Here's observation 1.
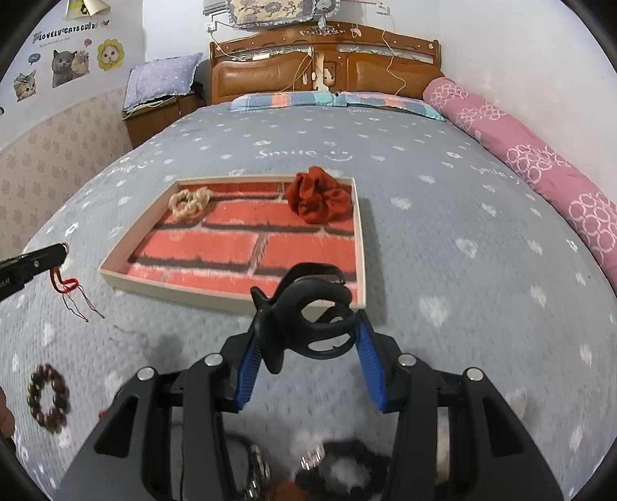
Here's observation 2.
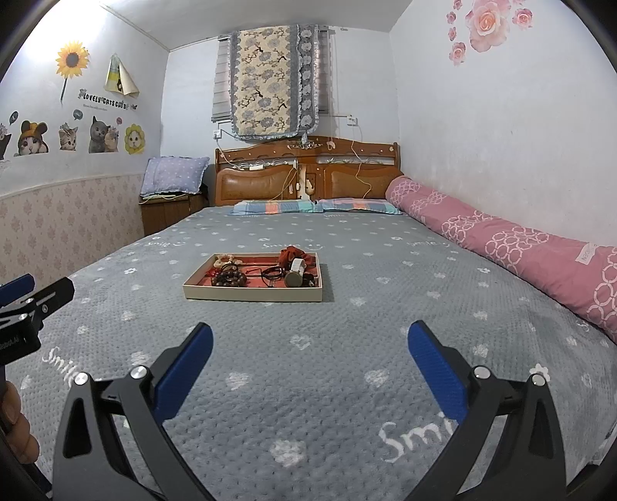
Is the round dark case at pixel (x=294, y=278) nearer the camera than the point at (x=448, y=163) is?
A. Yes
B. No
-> A
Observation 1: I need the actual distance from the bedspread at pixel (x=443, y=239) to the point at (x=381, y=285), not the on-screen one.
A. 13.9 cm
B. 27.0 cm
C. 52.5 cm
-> A
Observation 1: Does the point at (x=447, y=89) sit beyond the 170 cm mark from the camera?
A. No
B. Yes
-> A
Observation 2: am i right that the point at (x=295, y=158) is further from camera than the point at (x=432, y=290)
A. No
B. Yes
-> B
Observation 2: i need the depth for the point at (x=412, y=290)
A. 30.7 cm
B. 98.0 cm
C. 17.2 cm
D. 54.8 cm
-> D
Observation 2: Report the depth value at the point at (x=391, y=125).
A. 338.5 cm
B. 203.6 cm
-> B
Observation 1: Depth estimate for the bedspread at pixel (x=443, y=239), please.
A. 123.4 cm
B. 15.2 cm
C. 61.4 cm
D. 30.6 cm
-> D
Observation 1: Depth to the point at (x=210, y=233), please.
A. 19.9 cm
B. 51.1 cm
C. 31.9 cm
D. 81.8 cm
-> C
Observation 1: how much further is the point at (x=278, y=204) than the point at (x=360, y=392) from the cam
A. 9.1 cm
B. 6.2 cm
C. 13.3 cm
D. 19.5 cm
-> D
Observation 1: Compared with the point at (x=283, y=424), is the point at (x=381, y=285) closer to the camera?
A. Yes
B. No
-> B
